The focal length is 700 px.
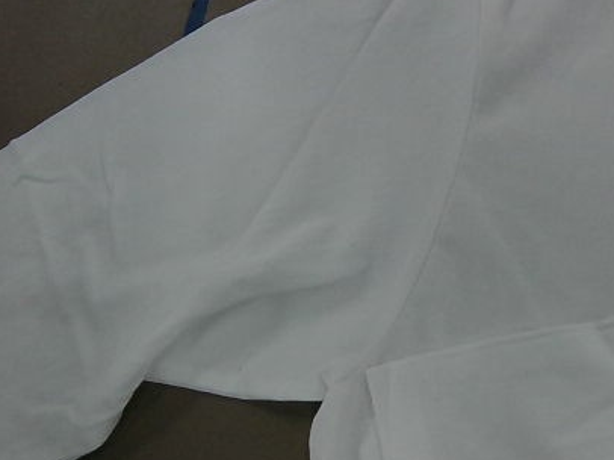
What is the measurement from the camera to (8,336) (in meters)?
0.372

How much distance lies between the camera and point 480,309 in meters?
0.274

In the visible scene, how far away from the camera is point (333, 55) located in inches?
13.29

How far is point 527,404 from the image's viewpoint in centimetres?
25.7

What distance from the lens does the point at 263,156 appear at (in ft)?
1.108

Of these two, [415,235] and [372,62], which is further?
[372,62]

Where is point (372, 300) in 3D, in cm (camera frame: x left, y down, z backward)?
(-2.8, 3.0, -29.4)

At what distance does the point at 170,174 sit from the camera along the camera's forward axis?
35.8 centimetres

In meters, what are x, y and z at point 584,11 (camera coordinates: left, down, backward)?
(-0.118, -0.093, -0.291)

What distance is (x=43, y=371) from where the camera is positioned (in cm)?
35.6

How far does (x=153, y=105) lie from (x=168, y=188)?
50mm

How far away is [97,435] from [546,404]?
20.4 cm

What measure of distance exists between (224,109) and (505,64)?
14.0cm

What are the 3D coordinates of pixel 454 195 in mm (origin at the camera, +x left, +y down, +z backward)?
(-62, -14, -292)

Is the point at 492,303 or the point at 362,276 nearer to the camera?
the point at 492,303

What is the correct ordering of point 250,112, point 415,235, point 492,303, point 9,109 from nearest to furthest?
1. point 492,303
2. point 415,235
3. point 250,112
4. point 9,109

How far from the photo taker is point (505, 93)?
0.969 ft

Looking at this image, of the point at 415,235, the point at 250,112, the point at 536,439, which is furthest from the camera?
the point at 250,112

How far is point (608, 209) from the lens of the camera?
10.41 inches

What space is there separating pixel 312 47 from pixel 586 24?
0.417ft

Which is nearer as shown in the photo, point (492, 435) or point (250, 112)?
point (492, 435)

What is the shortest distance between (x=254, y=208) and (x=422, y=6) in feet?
0.400

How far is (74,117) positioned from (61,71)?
0.034 metres
